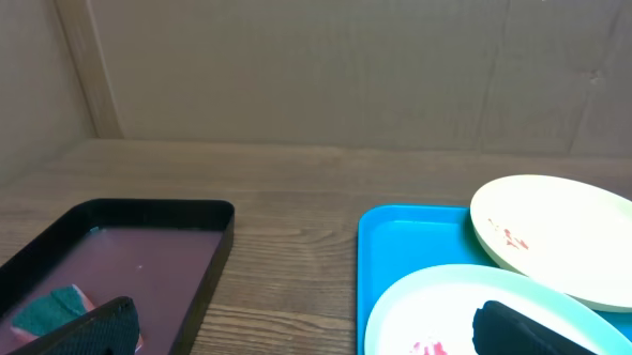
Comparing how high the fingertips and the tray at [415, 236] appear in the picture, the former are lower.
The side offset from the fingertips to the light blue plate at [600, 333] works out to 213 mm right.
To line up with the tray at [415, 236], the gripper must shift right.
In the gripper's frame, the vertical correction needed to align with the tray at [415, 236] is 139 mm down.
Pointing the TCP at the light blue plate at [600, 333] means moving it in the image down.
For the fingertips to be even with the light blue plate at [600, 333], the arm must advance 110 mm.
